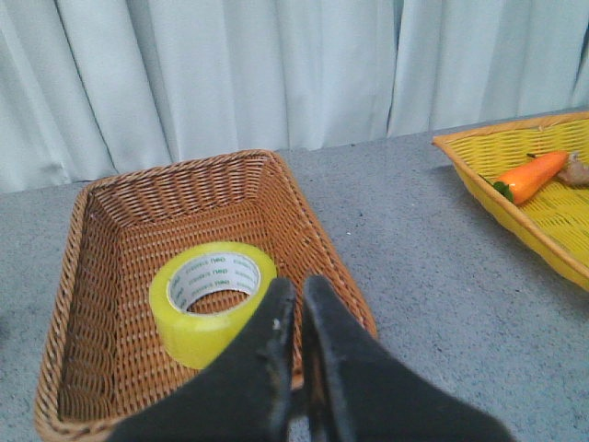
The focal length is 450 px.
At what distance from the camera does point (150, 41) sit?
1.924ft

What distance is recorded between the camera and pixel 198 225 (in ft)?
1.789

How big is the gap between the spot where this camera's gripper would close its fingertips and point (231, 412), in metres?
0.062

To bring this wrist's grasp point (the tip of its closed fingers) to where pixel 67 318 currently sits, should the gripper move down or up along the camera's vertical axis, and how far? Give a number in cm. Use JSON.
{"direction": "down", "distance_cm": 6.0}

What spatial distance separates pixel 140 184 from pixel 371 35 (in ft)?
1.185

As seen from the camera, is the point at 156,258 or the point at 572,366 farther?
the point at 156,258

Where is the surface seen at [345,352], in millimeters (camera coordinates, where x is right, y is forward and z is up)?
(8, 74, -24)

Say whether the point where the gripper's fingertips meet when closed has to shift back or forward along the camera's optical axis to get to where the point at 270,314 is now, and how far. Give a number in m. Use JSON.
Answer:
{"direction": "back", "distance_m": 0.027}

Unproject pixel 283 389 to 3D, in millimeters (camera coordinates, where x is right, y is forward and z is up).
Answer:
(-2, 63, -26)

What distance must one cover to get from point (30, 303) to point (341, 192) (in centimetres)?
38.3

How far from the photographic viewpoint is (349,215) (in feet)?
1.875

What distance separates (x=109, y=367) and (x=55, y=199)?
0.332 meters

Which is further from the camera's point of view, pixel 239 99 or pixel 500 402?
pixel 239 99

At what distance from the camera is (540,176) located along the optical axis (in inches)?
21.64

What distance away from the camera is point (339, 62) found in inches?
24.64

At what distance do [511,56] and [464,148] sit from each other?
8.89 inches

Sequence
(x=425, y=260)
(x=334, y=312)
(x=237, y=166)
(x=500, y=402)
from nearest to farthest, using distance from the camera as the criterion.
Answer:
(x=334, y=312) < (x=500, y=402) < (x=425, y=260) < (x=237, y=166)

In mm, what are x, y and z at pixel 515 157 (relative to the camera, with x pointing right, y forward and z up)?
(291, 604, 60)

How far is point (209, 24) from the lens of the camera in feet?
1.885

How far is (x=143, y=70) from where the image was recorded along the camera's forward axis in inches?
23.15

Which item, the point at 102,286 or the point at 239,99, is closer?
the point at 102,286

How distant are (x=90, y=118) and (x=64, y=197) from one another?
0.117 m

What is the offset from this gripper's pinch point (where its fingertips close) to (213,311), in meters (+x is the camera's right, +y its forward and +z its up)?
(-0.077, 0.320, -0.072)

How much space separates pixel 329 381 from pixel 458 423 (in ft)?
0.063

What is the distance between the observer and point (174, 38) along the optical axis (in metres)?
0.577

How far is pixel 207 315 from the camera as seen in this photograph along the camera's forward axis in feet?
1.178

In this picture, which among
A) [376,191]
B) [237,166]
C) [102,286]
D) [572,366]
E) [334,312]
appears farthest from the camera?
[376,191]
